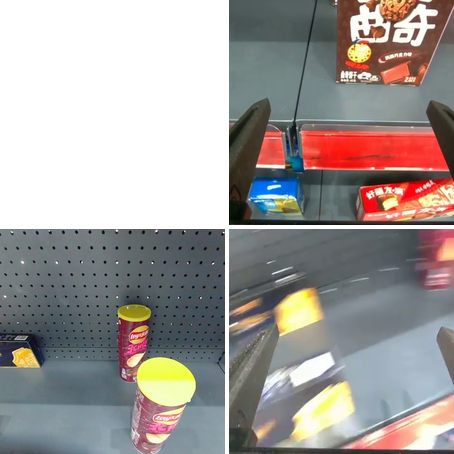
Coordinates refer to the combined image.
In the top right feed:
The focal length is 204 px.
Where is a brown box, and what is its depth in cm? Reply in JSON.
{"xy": [390, 41], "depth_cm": 21.1}
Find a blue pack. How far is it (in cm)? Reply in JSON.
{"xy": [277, 194], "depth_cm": 48.4}
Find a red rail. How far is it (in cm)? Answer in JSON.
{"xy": [387, 150], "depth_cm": 22.5}
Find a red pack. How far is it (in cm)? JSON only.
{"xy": [411, 197], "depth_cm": 48.6}
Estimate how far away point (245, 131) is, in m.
0.091
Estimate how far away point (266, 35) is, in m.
0.300
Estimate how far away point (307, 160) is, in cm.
23.2
